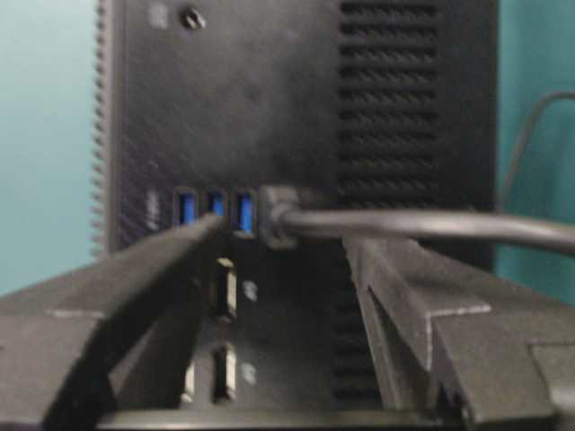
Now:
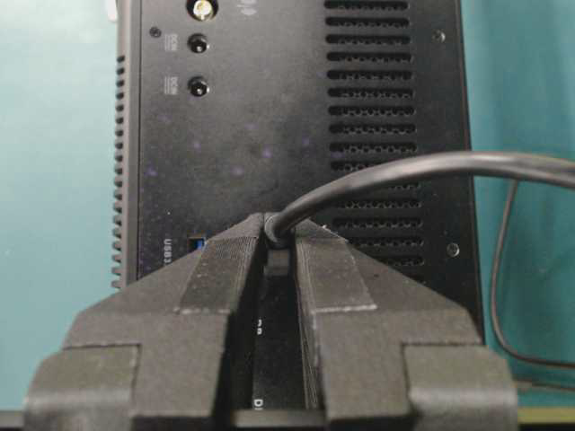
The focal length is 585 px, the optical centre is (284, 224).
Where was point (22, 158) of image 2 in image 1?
[14, 80]
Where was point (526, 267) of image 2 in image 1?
[544, 210]
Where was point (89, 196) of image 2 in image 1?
[86, 123]
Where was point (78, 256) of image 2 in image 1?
[76, 187]
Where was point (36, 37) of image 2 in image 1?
out of view
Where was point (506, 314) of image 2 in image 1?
[518, 259]
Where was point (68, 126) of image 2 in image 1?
[62, 45]
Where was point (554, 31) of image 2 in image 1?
out of view
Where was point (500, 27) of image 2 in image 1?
out of view
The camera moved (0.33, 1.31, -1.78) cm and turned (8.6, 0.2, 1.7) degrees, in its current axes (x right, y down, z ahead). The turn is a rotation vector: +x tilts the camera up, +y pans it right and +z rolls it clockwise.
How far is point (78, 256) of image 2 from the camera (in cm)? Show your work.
Match in image 1: (76, 187)
Lens distortion: small
Corrected for the turn = (76, 187) rotated by (-8.6, -0.2, -1.7) degrees = (73, 281)
Shift in y = 281 - 256 = 25 px
Pixels from centre = 281 - 224 = 57 px
Depth = (focal length * move down - pixels from centre * move ahead) / shift = (585 * 1.31 - 57 * (-1.78)) / 25 = (766.35 - (-101.46)) / 25 = 867.81 / 25 = 34.7 cm
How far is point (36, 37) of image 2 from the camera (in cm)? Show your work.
Match in image 1: out of view, so can't triangulate
Estimated depth ≈ 36.1 cm
